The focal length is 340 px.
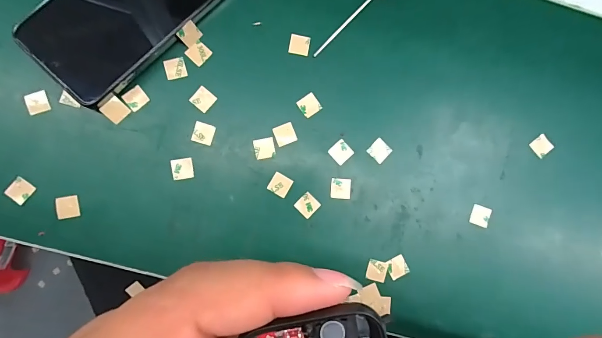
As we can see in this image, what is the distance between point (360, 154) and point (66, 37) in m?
0.228

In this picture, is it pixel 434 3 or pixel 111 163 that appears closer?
pixel 111 163

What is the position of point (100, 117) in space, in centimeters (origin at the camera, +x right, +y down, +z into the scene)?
(-14.8, -3.8, 24.9)

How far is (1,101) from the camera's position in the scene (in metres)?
0.243

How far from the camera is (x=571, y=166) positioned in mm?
281

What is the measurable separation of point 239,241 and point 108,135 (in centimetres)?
12.5

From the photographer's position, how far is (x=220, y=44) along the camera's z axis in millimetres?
260

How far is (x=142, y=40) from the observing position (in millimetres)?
249

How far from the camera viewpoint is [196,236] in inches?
9.87

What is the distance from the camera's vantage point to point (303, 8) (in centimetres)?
26.6

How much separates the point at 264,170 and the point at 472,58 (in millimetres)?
197

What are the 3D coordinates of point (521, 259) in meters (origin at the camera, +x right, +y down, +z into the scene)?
(0.180, 0.074, 0.275)

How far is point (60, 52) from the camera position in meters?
0.237

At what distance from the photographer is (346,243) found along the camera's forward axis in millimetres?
262

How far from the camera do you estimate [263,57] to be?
26.3 centimetres

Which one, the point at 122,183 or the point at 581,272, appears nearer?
the point at 122,183

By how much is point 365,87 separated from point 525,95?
0.450ft

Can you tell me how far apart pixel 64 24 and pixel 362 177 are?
0.793 feet

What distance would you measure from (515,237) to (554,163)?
0.228ft

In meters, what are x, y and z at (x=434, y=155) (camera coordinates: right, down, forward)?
(0.107, -0.011, 0.270)
